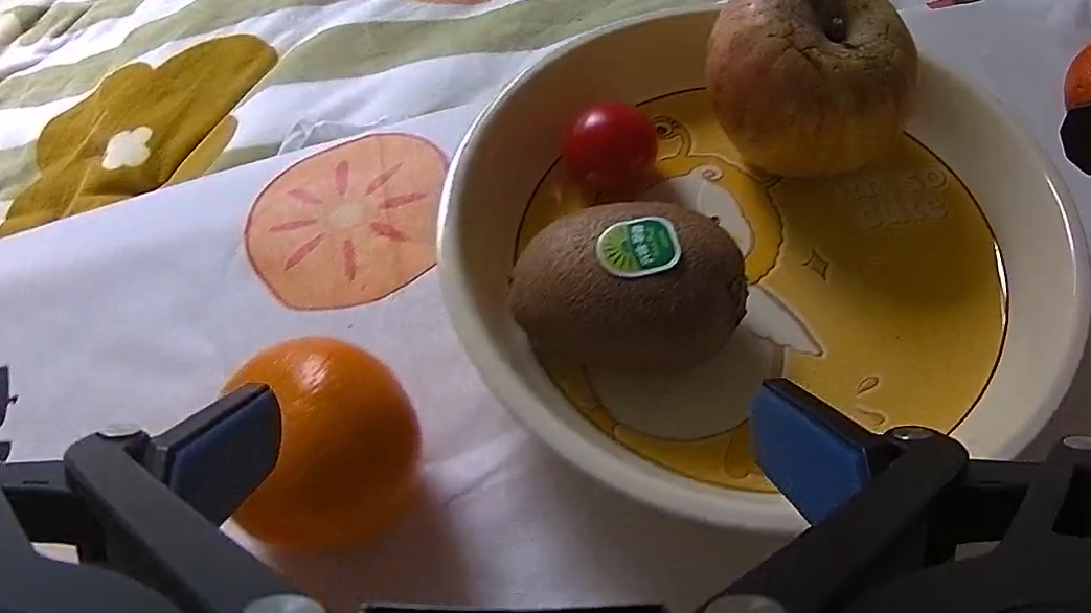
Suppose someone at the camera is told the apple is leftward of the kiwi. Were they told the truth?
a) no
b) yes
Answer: a) no
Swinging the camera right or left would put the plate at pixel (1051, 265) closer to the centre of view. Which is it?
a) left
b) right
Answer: b) right
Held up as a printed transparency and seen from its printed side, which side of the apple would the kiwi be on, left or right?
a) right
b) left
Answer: b) left
